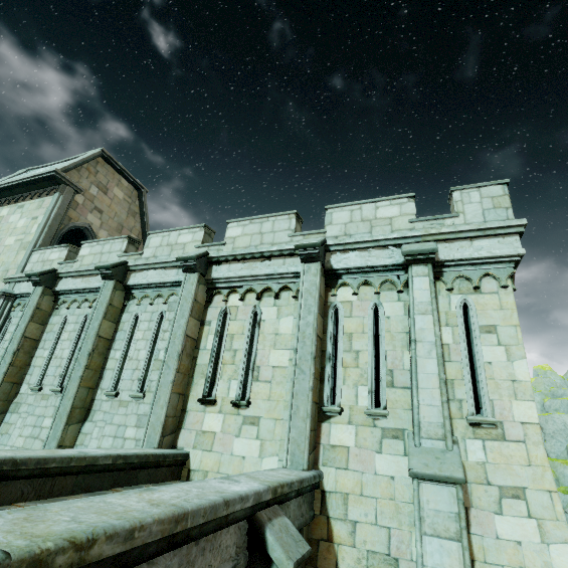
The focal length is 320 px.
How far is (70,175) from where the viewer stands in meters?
15.9

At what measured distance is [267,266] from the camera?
9.01 metres

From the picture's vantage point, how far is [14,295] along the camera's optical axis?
42.3 feet

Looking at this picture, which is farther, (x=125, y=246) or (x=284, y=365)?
(x=125, y=246)

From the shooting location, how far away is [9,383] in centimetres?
1065

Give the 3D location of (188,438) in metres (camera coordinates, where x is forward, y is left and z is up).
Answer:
(7.89, 2.32, -3.79)

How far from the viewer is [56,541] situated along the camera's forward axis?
178 centimetres

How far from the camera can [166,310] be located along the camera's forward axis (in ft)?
32.8

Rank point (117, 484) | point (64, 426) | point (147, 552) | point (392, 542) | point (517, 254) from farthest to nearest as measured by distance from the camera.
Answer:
point (64, 426)
point (517, 254)
point (117, 484)
point (392, 542)
point (147, 552)

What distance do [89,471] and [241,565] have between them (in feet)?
10.8

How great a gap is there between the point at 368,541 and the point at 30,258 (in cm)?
1540

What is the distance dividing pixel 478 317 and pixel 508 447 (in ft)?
8.23

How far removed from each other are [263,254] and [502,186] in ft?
20.2

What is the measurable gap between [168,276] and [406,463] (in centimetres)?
819

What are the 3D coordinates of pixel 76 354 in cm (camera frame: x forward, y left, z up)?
(970, 610, -209)

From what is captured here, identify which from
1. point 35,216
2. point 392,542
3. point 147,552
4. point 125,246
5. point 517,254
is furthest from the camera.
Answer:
point 35,216

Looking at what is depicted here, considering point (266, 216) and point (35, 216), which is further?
point (35, 216)

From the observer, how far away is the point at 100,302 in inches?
409

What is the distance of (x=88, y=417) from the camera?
925 centimetres

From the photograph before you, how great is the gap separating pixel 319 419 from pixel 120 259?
28.8 feet

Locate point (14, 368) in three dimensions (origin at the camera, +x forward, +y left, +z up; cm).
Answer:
(1081, 881, -278)

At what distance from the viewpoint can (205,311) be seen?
9.45 m

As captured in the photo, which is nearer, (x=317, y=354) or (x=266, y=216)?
(x=317, y=354)
